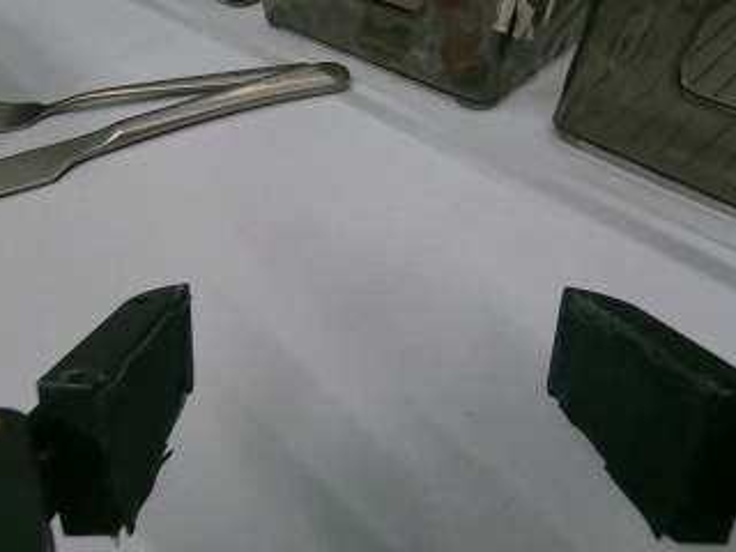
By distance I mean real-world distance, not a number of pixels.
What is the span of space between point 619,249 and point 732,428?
0.110 meters

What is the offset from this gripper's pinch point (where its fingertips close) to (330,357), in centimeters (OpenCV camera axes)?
(-0.9, 1.7, 3.1)

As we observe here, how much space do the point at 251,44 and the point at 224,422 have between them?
8.41 inches

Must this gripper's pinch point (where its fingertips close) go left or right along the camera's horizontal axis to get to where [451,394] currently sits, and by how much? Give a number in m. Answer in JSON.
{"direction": "right", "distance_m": 0.024}

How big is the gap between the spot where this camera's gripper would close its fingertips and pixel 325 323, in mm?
40

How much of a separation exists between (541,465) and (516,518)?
1.4 centimetres

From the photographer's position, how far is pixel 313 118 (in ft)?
0.720

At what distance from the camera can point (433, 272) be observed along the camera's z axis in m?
0.163

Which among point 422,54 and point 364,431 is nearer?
point 364,431

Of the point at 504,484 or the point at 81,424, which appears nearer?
the point at 81,424

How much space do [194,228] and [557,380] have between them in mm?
131

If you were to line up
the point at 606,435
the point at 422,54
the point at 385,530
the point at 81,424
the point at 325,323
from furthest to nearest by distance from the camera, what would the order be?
the point at 422,54
the point at 325,323
the point at 385,530
the point at 606,435
the point at 81,424

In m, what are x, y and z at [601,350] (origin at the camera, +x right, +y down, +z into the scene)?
(0.038, 0.012, 0.087)

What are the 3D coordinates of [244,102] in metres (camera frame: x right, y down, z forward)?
(-0.056, -0.079, 0.222)

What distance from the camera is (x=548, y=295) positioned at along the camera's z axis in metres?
0.156

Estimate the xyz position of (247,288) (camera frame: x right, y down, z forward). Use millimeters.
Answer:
(-39, 4, 159)

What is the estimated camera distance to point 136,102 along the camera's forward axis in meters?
0.233

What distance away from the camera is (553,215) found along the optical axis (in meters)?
0.179

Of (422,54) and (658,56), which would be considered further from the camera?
(422,54)

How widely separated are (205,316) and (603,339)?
0.112 meters

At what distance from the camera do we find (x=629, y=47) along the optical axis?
0.168 metres

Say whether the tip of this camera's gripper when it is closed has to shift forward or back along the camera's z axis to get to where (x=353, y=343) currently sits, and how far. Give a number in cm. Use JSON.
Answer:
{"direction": "forward", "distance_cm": 3.3}

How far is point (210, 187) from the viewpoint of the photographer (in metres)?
0.191

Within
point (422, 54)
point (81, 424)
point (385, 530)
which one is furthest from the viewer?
point (422, 54)

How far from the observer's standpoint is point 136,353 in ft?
0.223

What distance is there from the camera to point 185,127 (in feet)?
0.715

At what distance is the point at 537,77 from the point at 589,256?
10.8 cm
